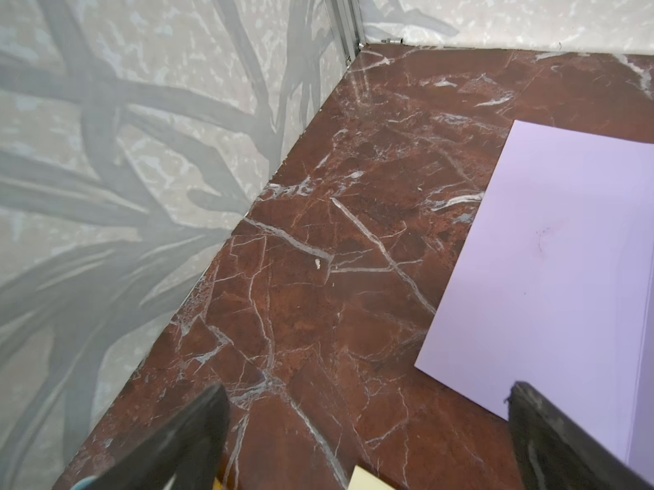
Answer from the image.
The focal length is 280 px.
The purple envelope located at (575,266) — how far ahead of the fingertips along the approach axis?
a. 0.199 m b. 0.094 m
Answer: b. 0.094 m
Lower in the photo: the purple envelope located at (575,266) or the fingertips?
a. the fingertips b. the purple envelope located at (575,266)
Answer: a. the fingertips
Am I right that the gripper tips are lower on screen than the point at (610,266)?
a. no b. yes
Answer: b. yes
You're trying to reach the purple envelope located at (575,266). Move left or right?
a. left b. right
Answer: b. right
